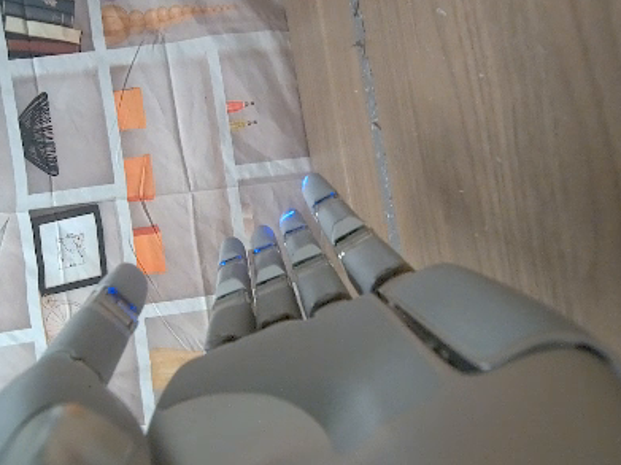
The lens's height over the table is 112 millimeters.
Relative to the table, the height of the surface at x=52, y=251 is 388 millimeters.
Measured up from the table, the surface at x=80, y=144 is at 327 millimeters.
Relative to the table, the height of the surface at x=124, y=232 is 286 millimeters.
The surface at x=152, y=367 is 279 millimeters above the table.
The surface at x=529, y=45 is 0 millimeters above the table.
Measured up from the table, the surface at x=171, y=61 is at 179 millimeters.
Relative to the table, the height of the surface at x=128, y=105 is 252 millimeters.
